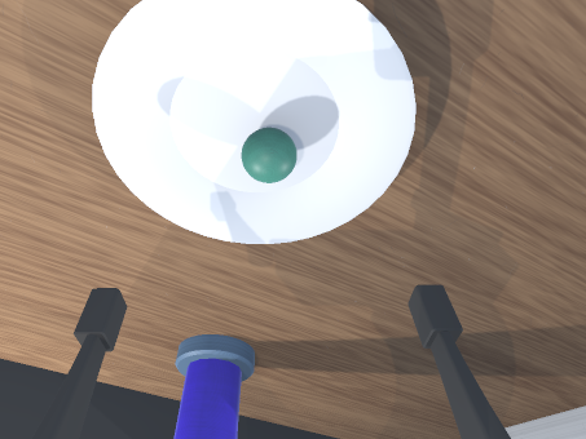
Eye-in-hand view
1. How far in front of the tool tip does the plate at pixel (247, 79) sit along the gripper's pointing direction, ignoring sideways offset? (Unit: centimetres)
10.9 cm forward.
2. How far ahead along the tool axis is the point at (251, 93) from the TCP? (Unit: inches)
4.3 in in the pointing direction.
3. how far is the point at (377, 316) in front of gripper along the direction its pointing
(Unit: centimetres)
Roughly 11.5 cm ahead of the tips.
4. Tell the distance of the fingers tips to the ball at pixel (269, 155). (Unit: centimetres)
Roughly 8.1 cm.
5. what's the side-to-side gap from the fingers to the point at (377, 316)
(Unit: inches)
Approximately 4.4 in right.
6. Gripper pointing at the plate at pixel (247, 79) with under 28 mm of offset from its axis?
no
